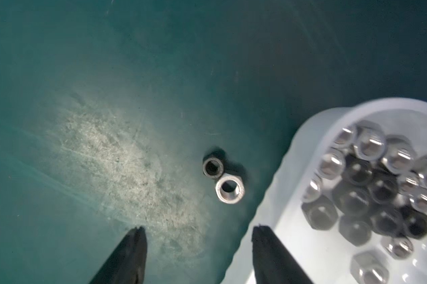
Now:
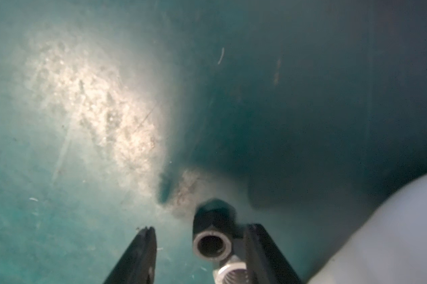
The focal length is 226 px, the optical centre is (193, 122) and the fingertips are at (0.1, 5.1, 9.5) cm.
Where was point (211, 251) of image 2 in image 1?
[213, 171]
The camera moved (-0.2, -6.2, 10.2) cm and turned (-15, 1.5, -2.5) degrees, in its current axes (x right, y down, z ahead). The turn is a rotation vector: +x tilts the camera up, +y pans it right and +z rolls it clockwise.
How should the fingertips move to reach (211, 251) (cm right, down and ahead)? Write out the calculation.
Match in image 1: (213, 171)
Lens distortion: small
Without the rotation = (213, 171) rotated by (15, -1.5, 2.5) degrees = (206, 112)
Shift in y = 112 - 251 = -139 px
Pixels from centre = 112 - 122 = -10 px
Depth = (focal length * move down - pixels from centre * move ahead) / shift = (226 * (-6.2) - (-10) * 10.2) / (-139) = (-1401.2 - (-102)) / (-139) = -1299.2 / (-139) = 9.3 cm
Right of the camera ≈ 0.8 cm
Down from the camera ≈ 5.0 cm
Offset = (right, down, depth) - fingertips = (0.8, 5.0, 9.3) - (0.1, 5.1, 9.5) = (0.7, -0.1, -0.2) cm
Between the fingers? yes
